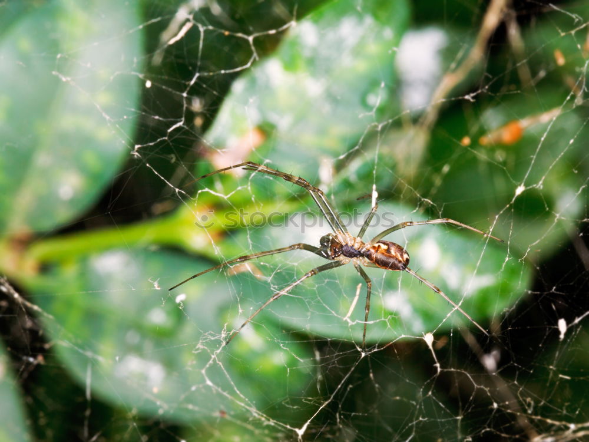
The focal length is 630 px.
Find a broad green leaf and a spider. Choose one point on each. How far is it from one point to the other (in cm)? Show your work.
Broad green leaf: pixel (391, 290), depth: about 4.9 cm
Spider: pixel (340, 248), depth: about 5.6 cm
Gap in the image plane: about 0.5 cm
Depth gap = 5.6 - 4.9 = 0.7 cm
Total distance = sqrt(gap in the image plane^2 + depth gap^2) = sqrt(0.5^2 + 0.7^2) = 0.9 cm
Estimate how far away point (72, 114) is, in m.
0.048
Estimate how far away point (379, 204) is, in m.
0.051
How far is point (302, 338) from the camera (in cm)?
4.7
